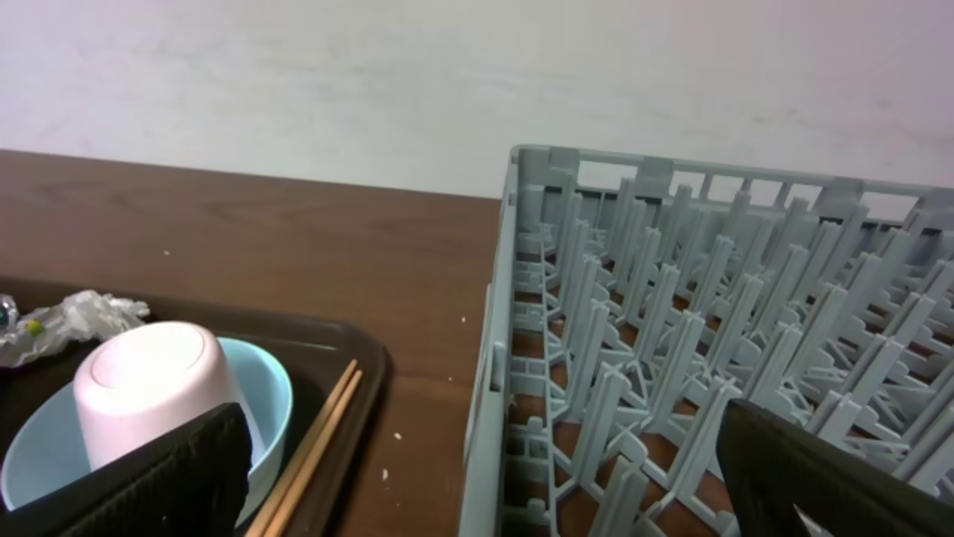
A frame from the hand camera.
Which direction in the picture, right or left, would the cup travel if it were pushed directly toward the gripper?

Right.

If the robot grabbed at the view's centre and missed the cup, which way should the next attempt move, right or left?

Left.

